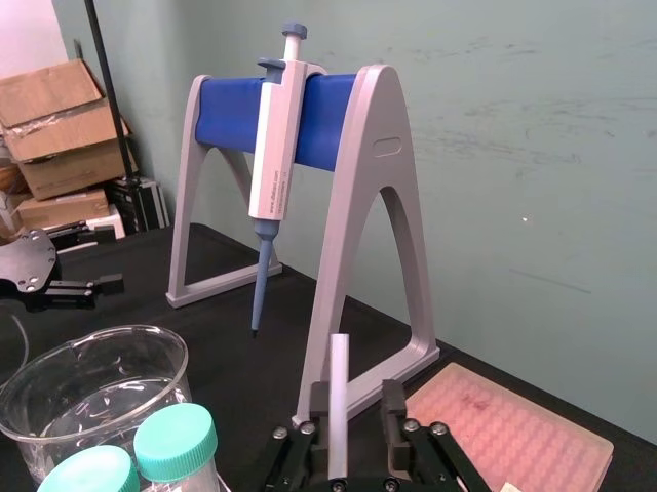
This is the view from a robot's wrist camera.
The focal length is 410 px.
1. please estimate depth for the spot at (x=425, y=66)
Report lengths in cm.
65.1 centimetres
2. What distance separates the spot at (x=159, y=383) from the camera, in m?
0.262 metres
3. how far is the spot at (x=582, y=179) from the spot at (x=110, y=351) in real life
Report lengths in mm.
575 millimetres
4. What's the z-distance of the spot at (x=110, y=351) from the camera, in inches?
10.3 inches
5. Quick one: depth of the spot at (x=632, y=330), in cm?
54.5 centimetres
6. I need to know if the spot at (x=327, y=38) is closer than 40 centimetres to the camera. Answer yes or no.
No
